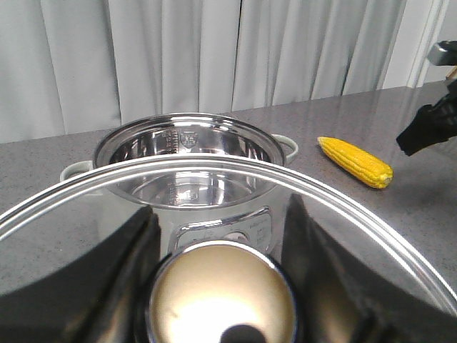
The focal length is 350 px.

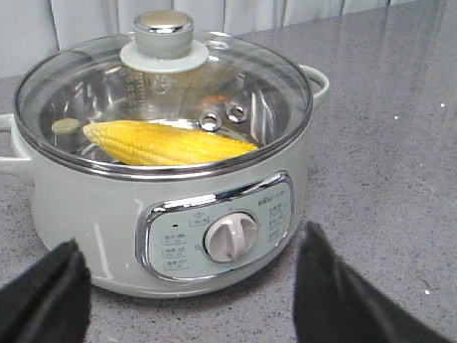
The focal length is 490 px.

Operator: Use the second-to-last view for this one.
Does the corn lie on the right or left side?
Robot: right
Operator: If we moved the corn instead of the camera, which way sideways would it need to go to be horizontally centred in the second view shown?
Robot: right
